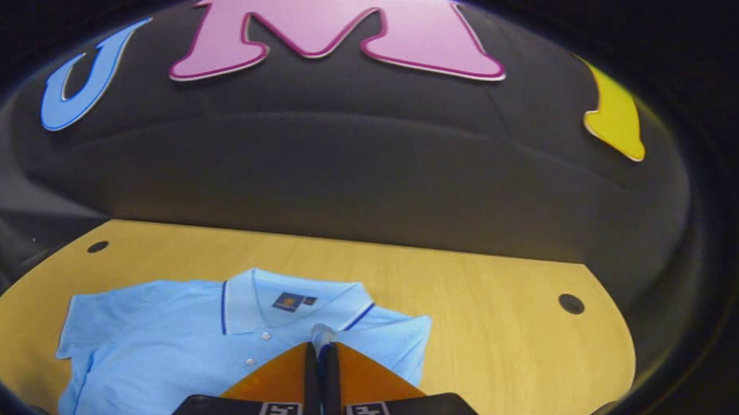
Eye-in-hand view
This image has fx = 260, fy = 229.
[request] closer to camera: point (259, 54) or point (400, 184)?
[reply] point (259, 54)
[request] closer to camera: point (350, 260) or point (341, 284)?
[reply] point (341, 284)
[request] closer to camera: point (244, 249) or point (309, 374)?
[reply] point (309, 374)
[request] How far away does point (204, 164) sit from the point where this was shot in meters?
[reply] 0.332m
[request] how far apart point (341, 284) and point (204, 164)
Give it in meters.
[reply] 0.290m
